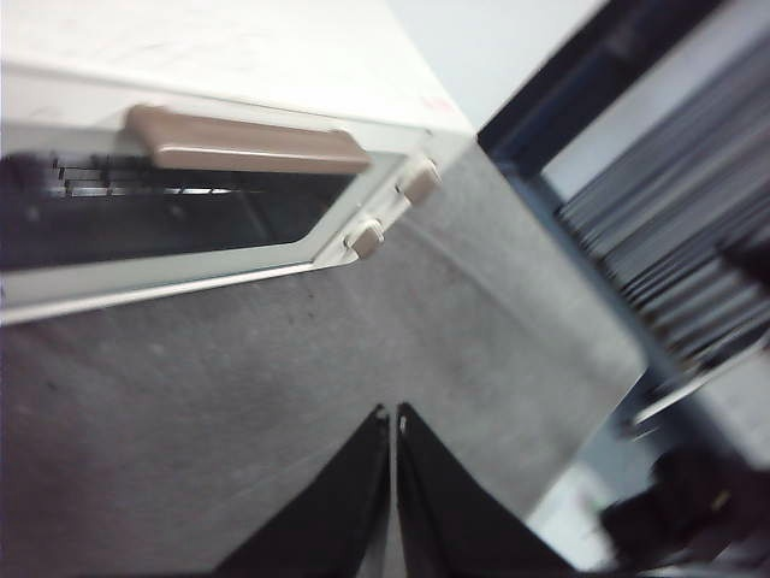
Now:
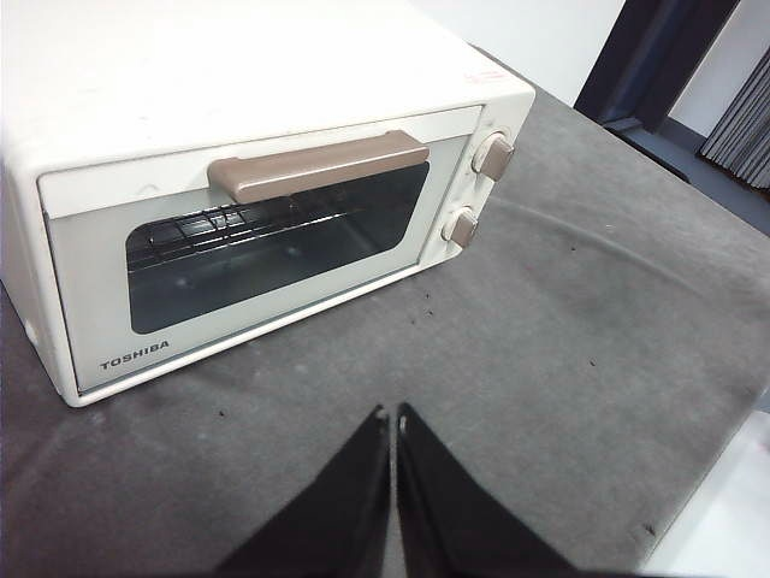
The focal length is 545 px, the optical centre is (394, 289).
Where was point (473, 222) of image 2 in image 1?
[379, 237]
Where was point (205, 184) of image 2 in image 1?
[116, 127]
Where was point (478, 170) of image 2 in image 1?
[400, 190]
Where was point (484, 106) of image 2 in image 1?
[426, 132]
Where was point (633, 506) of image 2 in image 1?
hidden
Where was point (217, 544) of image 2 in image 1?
[17, 542]
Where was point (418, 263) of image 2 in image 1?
[311, 262]
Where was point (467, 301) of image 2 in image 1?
[349, 311]
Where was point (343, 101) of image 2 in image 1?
[296, 82]
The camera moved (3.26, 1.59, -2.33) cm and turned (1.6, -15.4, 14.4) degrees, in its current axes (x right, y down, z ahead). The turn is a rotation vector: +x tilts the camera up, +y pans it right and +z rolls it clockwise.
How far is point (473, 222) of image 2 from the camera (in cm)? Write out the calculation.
Same point in image 1: (379, 237)
Lens distortion: small
Without the rotation = (379, 237) rotated by (-1.6, 15.4, -14.4) degrees = (515, 238)
Disparity in x = 515 − 473 = 42 px
Pixels from centre = 515 − 394 = 121 px
Depth = (focal length × move right − pixels from centre × move ahead) / disparity = (545 × 3.26 − 121 × (-2.33)) / 42 = (1776.7 − (-281.93)) / 42 = 2058.63 / 42 = 49.0 cm
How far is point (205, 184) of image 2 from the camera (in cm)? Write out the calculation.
Same point in image 1: (116, 127)
Lens distortion: small
Without the rotation = (116, 127) rotated by (-1.6, 15.4, -14.4) degrees = (256, 207)
Disparity in x = 256 − 205 = 51 px
Pixels from centre = 256 − 394 = -138 px
Depth = (focal length × move right − pixels from centre × move ahead) / disparity = (545 × 3.26 − (-138) × (-2.33)) / 51 = (1776.7 − 321.54) / 51 = 1455.16 / 51 = 28.5 cm
